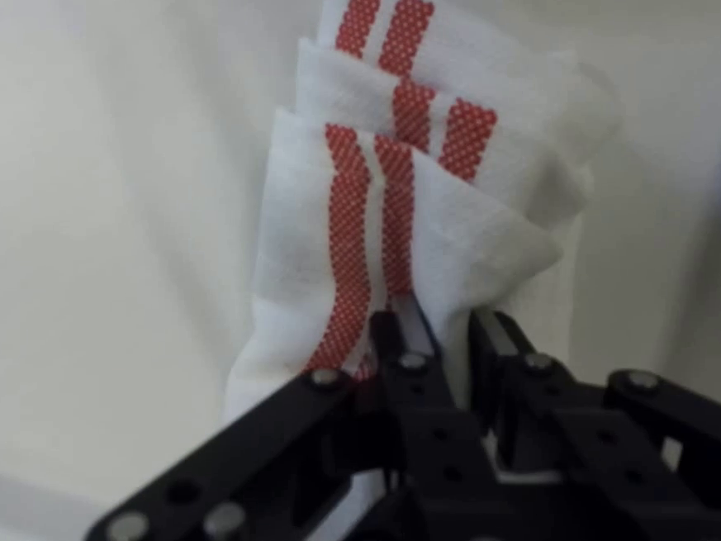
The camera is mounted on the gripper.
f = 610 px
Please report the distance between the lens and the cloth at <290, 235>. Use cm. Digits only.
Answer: 16.4
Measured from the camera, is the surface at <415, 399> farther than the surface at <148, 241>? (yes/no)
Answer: no
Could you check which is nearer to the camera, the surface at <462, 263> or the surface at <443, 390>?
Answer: surface at <443, 390>
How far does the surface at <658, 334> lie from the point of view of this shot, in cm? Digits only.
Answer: 18.8
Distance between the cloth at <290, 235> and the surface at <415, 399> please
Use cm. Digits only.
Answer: 6.6
